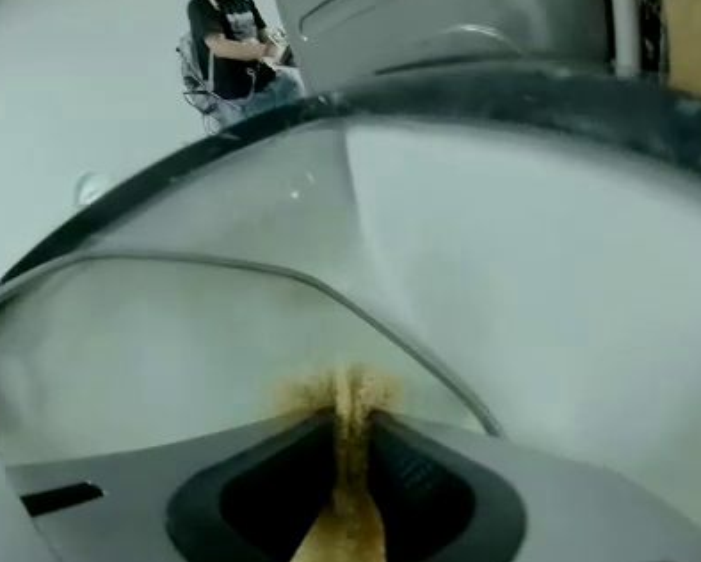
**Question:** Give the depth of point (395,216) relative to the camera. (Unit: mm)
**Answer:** Maybe 131 mm.

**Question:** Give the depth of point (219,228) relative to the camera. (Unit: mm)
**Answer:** Maybe 136 mm.

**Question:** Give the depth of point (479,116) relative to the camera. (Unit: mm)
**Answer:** Maybe 62 mm.

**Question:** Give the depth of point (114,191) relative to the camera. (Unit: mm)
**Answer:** Maybe 106 mm.

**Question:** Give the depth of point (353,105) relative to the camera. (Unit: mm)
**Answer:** Maybe 110 mm.

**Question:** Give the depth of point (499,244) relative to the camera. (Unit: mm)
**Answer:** Maybe 86 mm.

